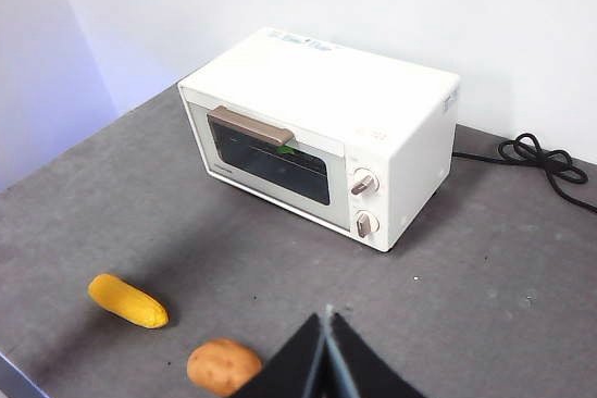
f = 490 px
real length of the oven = 42.8 cm
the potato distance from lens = 56.7 cm
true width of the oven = 26.5 cm
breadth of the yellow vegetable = 4.2 cm
